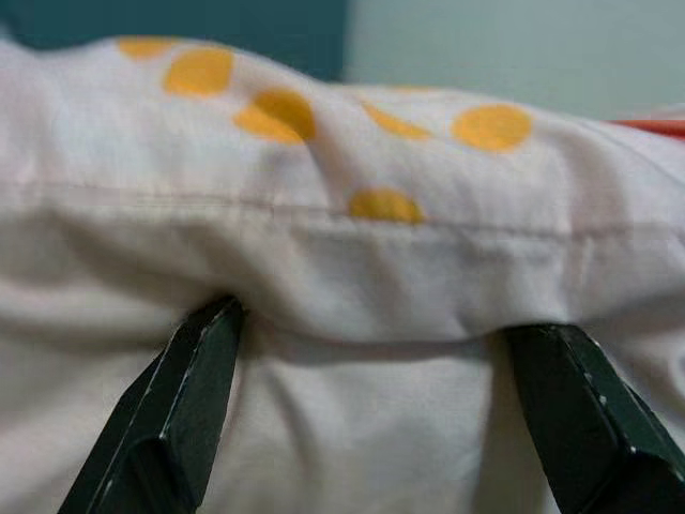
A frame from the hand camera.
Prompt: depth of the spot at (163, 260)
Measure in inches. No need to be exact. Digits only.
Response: 3

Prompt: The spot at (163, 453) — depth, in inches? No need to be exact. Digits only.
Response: 3

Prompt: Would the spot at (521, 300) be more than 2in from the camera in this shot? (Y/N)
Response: Y

